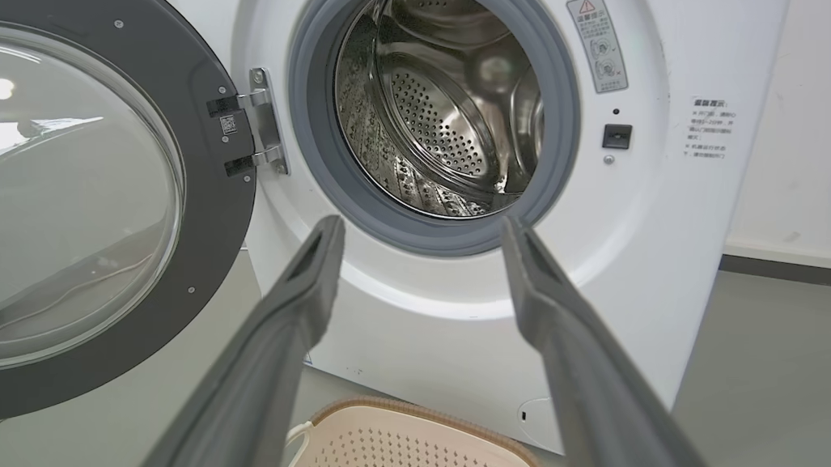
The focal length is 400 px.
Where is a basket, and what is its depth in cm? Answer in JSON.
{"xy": [383, 451], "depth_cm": 53.6}
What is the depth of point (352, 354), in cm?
64.7
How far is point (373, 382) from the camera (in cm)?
65.9
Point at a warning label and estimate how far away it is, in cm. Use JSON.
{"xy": [589, 12], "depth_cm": 32.6}
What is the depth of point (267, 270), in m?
0.62
